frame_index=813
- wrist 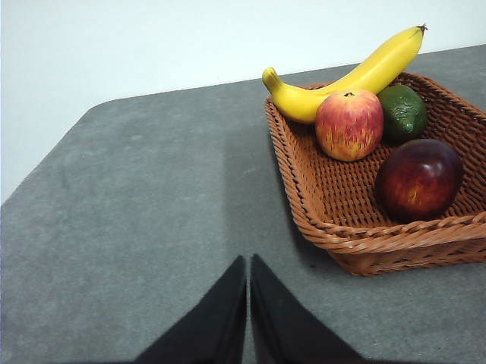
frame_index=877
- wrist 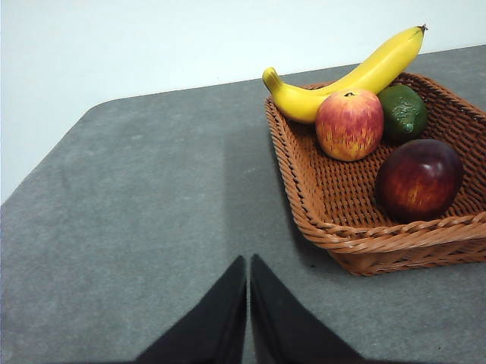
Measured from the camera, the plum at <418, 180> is twenty-six centimetres away.
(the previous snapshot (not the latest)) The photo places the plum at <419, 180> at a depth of twenty-six centimetres.
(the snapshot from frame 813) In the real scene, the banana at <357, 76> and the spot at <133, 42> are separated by forty-four centimetres, point to point.
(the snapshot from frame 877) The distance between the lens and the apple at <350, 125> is thirty-four centimetres.
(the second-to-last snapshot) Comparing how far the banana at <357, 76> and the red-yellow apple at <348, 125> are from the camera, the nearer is the red-yellow apple.
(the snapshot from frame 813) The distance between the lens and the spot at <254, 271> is eleven centimetres.
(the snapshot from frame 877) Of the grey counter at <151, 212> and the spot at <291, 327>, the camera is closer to the spot at <291, 327>.
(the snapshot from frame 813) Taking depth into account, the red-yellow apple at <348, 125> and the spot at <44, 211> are thirty-four centimetres apart.
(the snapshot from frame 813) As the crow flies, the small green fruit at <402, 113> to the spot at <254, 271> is thirty-two centimetres.
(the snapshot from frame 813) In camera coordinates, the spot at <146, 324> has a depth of twenty-five centimetres.
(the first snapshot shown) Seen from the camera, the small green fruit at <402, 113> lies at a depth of thirty-six centimetres.
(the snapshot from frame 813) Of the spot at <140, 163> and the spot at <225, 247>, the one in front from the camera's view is the spot at <225, 247>.
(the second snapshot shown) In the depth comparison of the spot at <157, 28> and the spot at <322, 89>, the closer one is the spot at <322, 89>.
